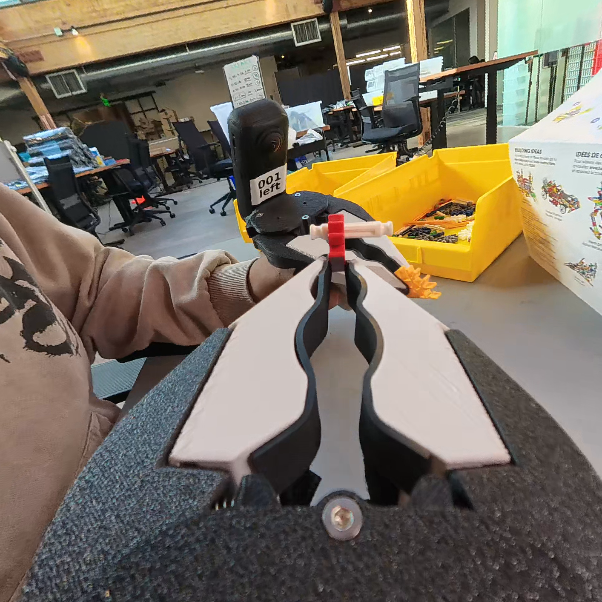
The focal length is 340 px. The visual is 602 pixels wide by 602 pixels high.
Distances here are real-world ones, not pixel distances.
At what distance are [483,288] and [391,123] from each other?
3.90 meters

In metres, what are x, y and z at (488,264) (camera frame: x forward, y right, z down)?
(0.397, 0.234, -0.046)

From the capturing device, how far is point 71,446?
0.27m

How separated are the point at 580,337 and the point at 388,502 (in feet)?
0.71

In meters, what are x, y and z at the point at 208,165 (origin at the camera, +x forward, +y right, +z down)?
(4.224, -1.060, -1.619)

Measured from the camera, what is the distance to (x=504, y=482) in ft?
0.19

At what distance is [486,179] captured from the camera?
0.56 metres

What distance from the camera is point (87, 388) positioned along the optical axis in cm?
32.0

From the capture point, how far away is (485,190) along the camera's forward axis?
22.30 inches

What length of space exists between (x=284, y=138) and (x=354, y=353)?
20.3 centimetres

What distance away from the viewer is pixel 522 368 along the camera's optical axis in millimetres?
259

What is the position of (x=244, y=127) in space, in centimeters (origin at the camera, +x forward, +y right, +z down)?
(25.0, -3.8, -12.4)

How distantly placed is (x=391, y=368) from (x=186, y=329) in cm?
36.2

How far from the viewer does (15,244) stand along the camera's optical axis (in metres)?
0.35

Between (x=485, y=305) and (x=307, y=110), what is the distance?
2860mm

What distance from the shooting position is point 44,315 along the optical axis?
0.31 m

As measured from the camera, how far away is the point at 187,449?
6.9 cm

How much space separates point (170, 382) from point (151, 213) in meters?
5.14
